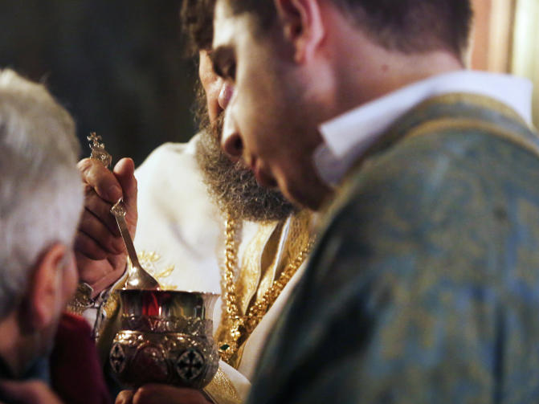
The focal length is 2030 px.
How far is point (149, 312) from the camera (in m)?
1.924
